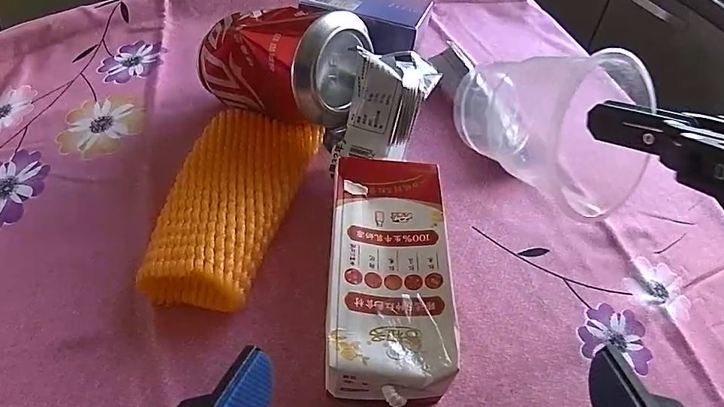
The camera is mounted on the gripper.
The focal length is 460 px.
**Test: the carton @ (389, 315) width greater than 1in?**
yep

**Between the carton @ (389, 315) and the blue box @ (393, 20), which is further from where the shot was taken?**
blue box

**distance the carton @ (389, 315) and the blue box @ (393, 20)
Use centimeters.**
17.6

